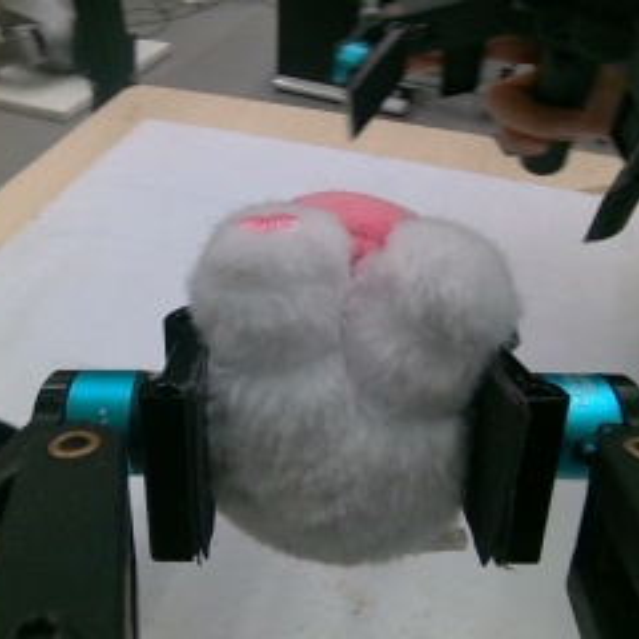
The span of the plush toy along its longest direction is 6 cm.
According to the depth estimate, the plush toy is 8 cm from the camera.
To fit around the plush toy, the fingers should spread 4 cm.
